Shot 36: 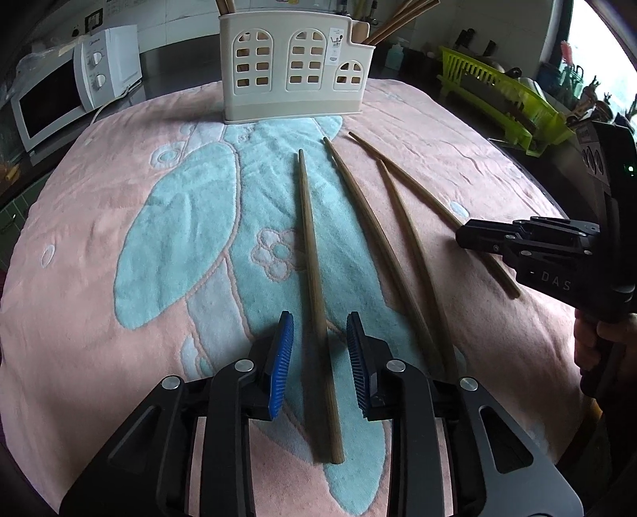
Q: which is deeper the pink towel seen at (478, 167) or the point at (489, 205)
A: The pink towel seen at (478, 167).
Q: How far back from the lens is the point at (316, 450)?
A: Its depth is about 9.1 cm.
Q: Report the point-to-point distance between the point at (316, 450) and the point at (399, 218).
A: Around 16.8 cm.
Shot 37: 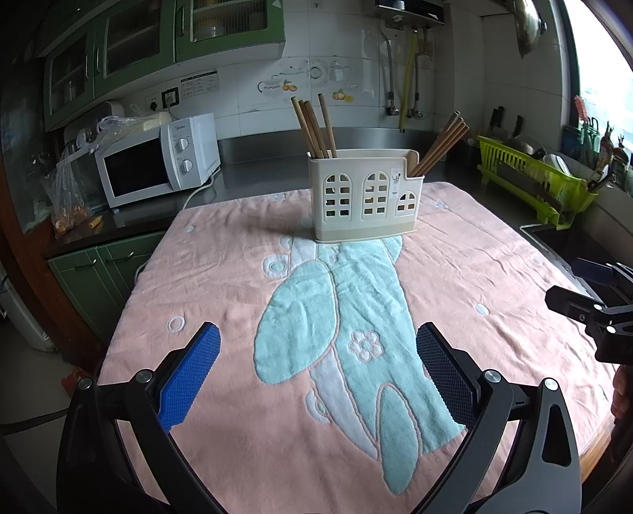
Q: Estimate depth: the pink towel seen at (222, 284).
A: Estimated at 33.0 cm.
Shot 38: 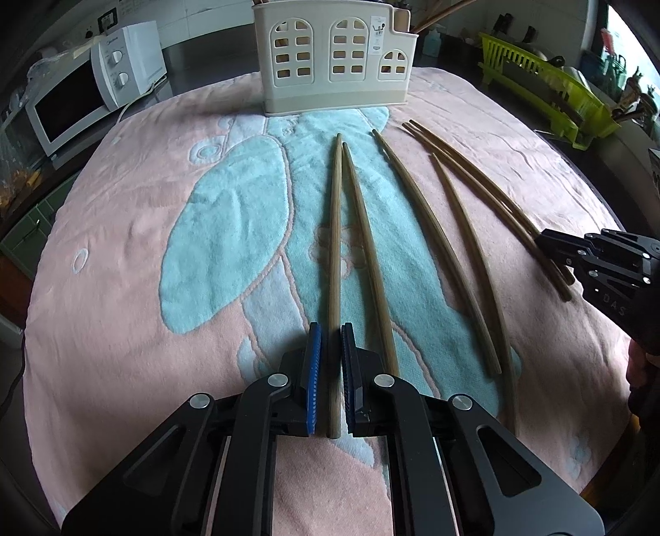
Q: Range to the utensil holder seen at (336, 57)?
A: 20.9 cm, roughly.
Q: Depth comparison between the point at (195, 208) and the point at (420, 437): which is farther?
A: The point at (195, 208).
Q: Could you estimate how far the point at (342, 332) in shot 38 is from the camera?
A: Looks like 11.6 cm.
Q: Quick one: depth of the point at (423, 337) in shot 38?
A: Its depth is about 12.9 cm.
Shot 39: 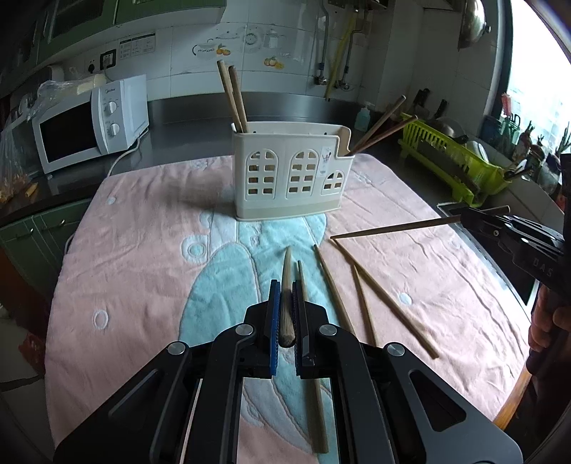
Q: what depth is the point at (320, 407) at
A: Maybe 16.2 cm.
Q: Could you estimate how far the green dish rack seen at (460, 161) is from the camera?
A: Estimated at 53.5 cm.
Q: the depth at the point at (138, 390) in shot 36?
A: It's about 9.0 cm away.
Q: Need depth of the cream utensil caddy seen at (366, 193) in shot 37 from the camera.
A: Its depth is about 36.8 cm.
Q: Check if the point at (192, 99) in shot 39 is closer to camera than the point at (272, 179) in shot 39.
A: Nope
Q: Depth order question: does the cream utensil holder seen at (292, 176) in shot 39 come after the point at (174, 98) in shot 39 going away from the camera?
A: Nope
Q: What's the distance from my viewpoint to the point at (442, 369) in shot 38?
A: Looks like 11.9 cm.
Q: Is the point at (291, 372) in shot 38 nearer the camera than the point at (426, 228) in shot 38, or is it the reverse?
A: It looks like the point at (291, 372) in shot 38 is nearer.
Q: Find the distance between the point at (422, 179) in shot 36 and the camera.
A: Roughly 22.3 cm.
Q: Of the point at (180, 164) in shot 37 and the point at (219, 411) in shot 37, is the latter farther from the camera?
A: Nope
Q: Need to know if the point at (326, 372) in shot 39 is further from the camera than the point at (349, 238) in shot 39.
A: Nope
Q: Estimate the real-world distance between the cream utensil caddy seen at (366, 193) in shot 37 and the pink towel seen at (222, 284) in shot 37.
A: Around 25.7 cm, point to point.
